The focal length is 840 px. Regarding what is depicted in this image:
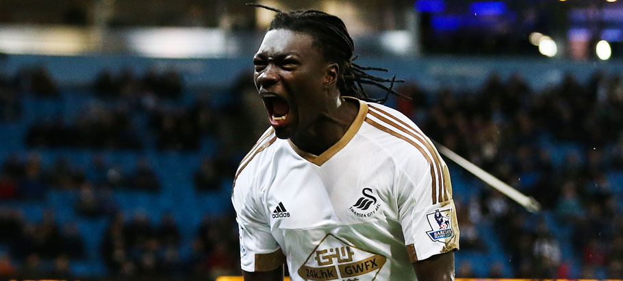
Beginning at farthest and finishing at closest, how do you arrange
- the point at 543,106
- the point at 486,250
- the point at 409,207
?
the point at 543,106 > the point at 486,250 > the point at 409,207

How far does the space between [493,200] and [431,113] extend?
2112 mm

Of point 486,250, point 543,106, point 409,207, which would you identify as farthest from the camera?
point 543,106

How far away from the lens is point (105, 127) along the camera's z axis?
49.9ft

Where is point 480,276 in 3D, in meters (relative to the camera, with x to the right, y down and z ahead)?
(2.27, 1.83, 11.23)

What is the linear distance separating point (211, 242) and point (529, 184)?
5219 millimetres

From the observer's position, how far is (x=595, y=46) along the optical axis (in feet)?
56.5

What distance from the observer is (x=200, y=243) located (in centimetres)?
1293

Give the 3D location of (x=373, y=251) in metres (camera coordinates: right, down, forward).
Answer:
(0.25, 0.44, 3.34)

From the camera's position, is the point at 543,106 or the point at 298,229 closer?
the point at 298,229

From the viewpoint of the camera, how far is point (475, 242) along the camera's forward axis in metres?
12.7

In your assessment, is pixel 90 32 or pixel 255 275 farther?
pixel 90 32

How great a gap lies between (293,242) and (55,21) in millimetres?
15713

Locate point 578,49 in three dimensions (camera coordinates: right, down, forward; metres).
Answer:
(5.54, -1.88, 17.31)

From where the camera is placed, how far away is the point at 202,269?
12609mm

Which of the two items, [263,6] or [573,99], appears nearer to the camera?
[263,6]

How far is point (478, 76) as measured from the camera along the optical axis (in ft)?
56.9

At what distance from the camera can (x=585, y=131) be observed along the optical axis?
603 inches

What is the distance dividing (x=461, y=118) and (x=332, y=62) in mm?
11614

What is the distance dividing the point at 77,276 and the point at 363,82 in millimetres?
6262

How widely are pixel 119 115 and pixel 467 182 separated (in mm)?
6418

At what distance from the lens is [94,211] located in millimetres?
14102

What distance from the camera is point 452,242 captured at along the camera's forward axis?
10.8 feet
